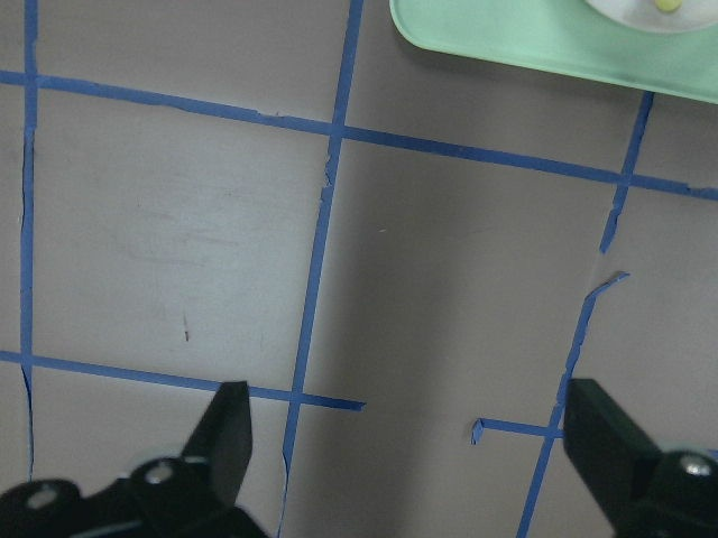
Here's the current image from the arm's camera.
**In the wrist camera, up or down from the end effector centerline, how far is the mint-green rectangular tray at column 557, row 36? No need to be exact. Don't use digits.**
sixteen centimetres up

**How far in the gripper's pointing direction does the mint-green rectangular tray lie beyond the fingertips? No need to be exact. Don't use digits.**
twenty-eight centimetres

**What's the horizontal offset of the mint-green rectangular tray from the tool tip in this view? No need to be exact. Don't use digits.**
twelve centimetres to the right

